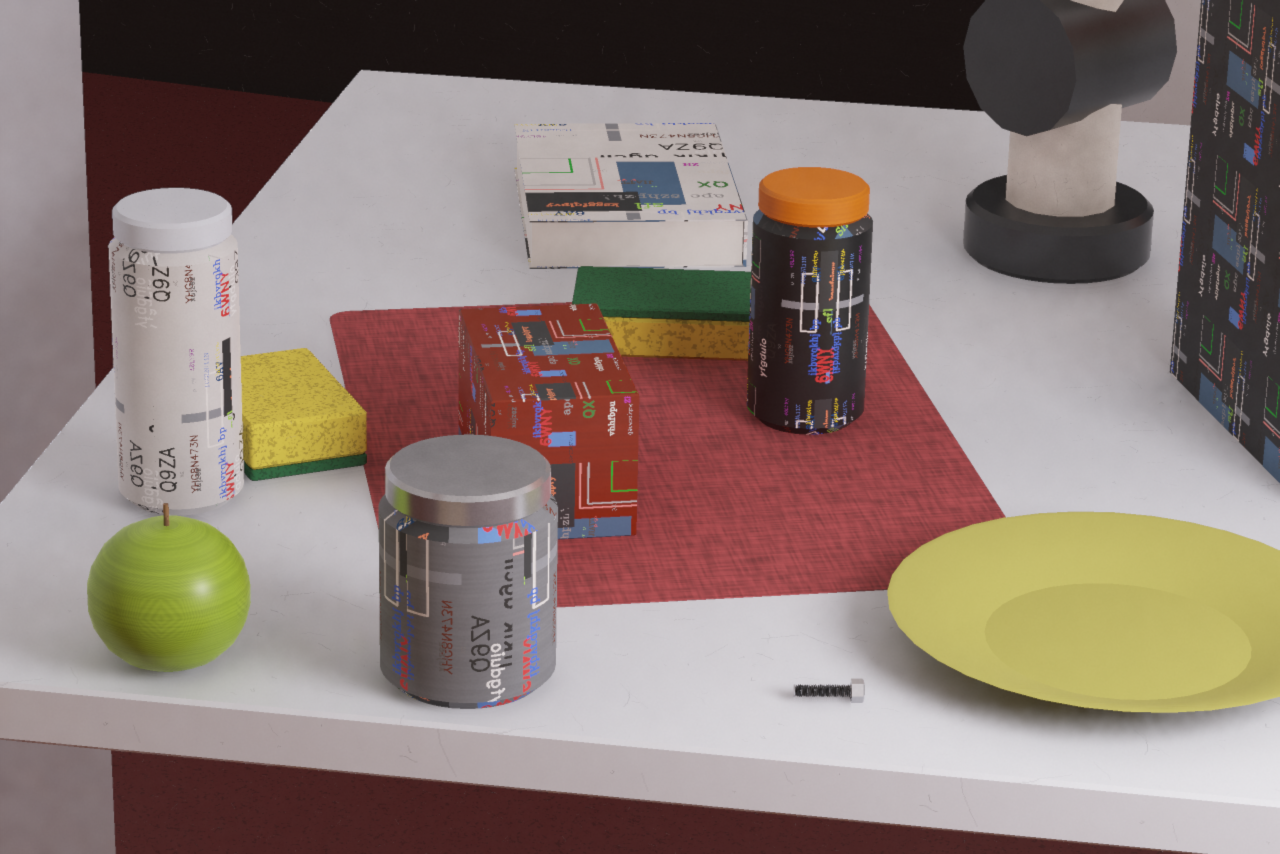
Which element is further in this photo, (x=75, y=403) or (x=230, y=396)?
(x=75, y=403)

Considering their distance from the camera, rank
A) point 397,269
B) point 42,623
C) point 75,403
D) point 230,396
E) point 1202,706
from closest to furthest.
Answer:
1. point 1202,706
2. point 42,623
3. point 230,396
4. point 397,269
5. point 75,403

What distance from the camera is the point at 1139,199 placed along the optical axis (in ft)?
6.83

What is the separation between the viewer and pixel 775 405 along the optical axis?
1.81 meters

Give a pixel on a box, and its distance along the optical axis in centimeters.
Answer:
(557, 406), 166.5 centimeters

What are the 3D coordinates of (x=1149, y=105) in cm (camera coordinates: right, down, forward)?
(48.0, -30.3, 327.2)

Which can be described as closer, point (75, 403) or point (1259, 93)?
point (1259, 93)

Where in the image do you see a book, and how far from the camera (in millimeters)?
(628, 196), 2084 millimeters

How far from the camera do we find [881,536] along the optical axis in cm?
170.4

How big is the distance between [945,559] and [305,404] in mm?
347

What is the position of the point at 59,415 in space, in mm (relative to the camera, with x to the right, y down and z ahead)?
(-414, -8, 2477)

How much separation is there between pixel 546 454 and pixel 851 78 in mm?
3392

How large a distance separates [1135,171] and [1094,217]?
0.20 metres

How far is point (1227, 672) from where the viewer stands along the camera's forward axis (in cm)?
156.4

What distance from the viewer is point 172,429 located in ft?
5.54

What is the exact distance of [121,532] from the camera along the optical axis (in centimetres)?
154.2

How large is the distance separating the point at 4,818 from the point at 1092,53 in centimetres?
95.9

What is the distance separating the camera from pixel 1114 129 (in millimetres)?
2045

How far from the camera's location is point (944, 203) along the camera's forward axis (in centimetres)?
217.6
